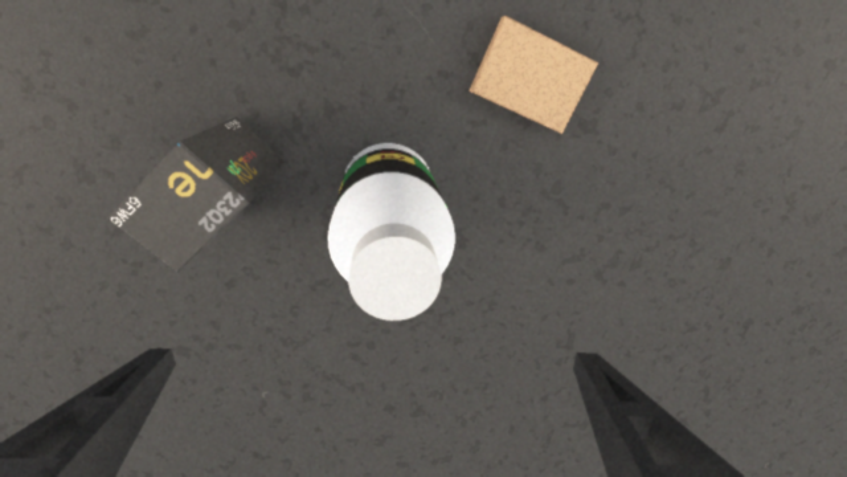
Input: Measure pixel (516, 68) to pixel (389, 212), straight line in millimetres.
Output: approximately 116 mm
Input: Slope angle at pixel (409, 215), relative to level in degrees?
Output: approximately 62°
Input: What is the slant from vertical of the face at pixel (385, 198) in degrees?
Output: approximately 28°
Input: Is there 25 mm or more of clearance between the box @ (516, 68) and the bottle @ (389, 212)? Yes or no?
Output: yes
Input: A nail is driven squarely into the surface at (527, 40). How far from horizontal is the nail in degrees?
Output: approximately 90°
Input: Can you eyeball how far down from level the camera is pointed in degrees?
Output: approximately 68°
